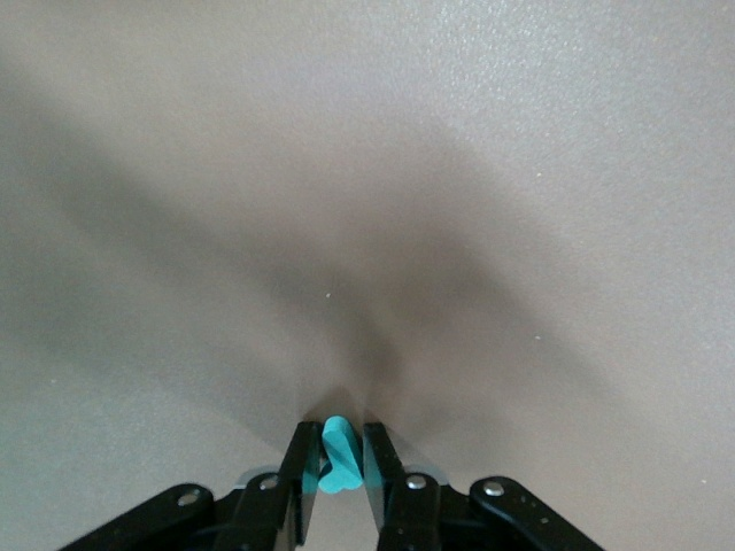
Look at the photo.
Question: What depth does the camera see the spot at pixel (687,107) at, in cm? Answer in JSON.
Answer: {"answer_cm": 11.4}

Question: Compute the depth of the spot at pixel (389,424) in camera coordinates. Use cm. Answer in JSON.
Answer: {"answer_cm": 15.2}

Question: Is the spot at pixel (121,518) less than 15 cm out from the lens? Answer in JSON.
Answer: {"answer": true}

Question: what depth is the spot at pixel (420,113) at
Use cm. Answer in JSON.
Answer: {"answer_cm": 12.1}

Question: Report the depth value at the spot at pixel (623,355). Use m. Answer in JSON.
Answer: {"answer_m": 0.136}

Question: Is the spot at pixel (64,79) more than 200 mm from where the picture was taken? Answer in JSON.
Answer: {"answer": false}

